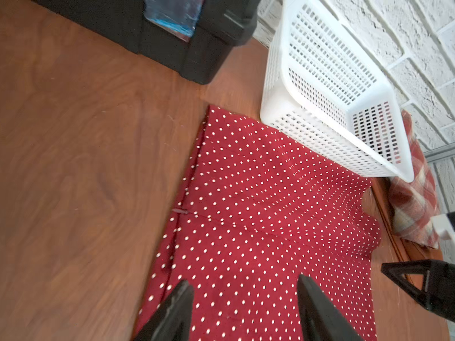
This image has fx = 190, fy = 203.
- The distance from the gripper fingertips to the black toolbox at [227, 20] is what? Round it.
- About 22cm.
